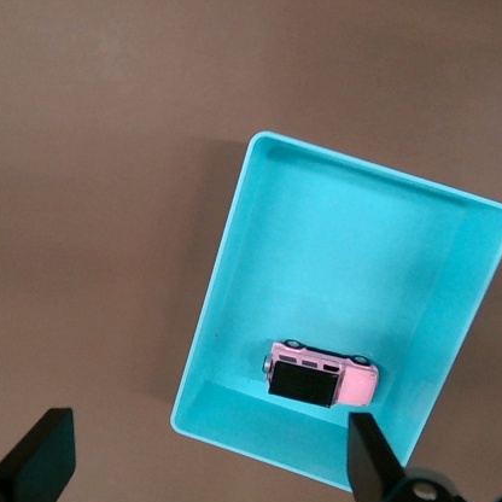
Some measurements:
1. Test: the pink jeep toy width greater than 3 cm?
Yes
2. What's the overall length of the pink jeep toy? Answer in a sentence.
The estimate for the length of the pink jeep toy is 12.1 cm.
